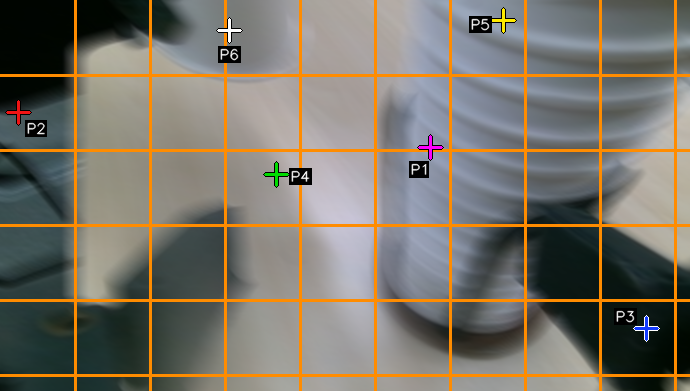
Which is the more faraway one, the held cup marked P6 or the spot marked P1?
held cup marked P6

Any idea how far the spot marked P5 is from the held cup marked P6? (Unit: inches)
5.3

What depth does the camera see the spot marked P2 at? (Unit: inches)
59.9

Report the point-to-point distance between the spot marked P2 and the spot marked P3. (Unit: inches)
79.1

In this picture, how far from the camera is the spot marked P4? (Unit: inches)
12.9

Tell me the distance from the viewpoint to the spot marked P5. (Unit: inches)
3.7

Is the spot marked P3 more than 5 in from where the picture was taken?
nope

